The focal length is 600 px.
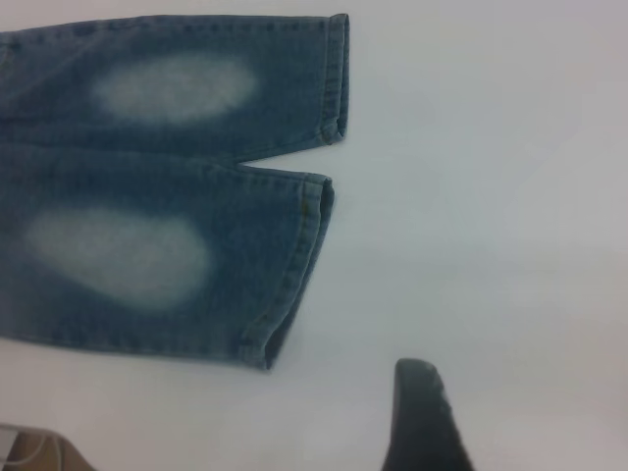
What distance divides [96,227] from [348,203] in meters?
0.224

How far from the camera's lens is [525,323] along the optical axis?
16.76 inches

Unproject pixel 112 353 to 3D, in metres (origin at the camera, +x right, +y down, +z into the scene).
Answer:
(-0.154, 0.089, 0.473)

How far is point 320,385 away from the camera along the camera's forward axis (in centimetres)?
43.1

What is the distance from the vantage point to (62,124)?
590 mm

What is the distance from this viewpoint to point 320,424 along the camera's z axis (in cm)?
41.7

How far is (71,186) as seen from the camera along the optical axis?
0.550m

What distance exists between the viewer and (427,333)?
1.428 ft

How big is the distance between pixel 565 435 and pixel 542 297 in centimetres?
9.6

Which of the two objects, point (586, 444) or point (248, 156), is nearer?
point (586, 444)

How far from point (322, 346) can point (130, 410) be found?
0.491 ft

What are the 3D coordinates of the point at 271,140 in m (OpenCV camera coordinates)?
(-0.034, -0.090, 0.540)

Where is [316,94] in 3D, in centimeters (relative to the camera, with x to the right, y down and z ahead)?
(0.7, -13.6, 55.8)

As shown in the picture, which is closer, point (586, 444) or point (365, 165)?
point (586, 444)

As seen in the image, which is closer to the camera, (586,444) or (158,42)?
(586,444)

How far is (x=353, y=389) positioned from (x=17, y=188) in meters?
0.366

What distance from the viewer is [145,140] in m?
0.562

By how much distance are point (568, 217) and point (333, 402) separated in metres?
0.228

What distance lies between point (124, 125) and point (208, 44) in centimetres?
12.0

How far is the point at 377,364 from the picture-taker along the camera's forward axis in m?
0.430

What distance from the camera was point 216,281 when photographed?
0.489 meters
